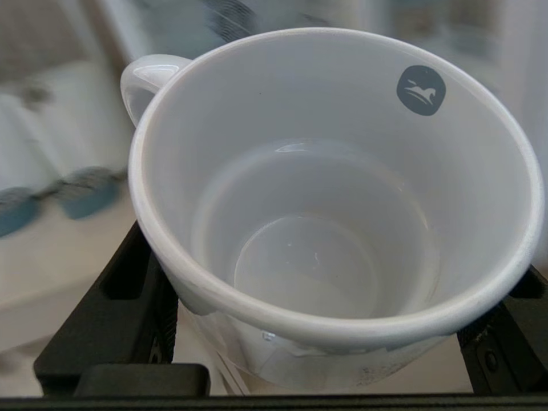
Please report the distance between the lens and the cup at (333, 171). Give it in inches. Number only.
5.7

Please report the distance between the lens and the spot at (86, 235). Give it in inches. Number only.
27.2

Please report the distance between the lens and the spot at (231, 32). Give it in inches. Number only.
29.7

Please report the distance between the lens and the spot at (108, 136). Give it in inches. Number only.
31.1

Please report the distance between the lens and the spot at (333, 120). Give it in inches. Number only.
5.0

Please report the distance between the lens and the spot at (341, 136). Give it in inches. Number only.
5.3

